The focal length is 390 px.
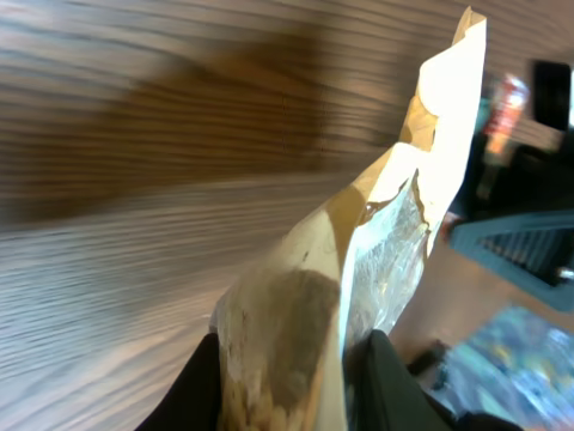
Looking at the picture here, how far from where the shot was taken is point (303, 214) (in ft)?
0.924

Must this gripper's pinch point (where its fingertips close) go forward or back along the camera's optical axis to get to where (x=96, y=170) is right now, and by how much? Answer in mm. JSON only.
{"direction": "forward", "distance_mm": 76}

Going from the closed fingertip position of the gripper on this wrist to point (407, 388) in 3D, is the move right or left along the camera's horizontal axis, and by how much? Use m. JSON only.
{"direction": "right", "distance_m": 0.023}

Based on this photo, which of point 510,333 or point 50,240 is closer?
point 50,240

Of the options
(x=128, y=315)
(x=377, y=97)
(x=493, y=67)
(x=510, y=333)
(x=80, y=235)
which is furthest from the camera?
(x=510, y=333)

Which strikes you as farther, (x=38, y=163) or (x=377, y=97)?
(x=377, y=97)

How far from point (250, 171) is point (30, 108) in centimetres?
11.7

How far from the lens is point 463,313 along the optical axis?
68.7cm

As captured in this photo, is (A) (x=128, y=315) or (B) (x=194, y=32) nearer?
(B) (x=194, y=32)

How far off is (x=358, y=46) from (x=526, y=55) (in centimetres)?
31.8

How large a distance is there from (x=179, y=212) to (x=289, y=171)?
3.19 inches

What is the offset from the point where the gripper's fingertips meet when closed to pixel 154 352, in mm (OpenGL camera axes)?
(-78, -49, -139)

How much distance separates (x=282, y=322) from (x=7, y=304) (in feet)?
0.478

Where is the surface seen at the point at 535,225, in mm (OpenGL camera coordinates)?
(123, -5, -193)

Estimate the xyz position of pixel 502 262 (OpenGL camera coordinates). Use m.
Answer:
(0.115, -0.025, -0.206)

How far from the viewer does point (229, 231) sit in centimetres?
24.0

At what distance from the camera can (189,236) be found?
220 millimetres

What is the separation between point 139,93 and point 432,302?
500 mm

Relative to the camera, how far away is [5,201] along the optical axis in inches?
5.96

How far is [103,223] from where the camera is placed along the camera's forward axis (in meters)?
0.183

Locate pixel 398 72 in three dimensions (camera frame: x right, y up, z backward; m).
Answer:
(0.086, 0.110, -0.299)

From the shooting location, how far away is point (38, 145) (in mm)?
153

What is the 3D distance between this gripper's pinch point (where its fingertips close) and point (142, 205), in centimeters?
12.7

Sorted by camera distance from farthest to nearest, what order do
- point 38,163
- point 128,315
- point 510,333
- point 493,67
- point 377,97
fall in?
1. point 510,333
2. point 493,67
3. point 377,97
4. point 128,315
5. point 38,163

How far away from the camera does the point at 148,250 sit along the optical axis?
206mm

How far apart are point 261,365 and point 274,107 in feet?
0.569

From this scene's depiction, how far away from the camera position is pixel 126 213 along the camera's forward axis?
18.9cm
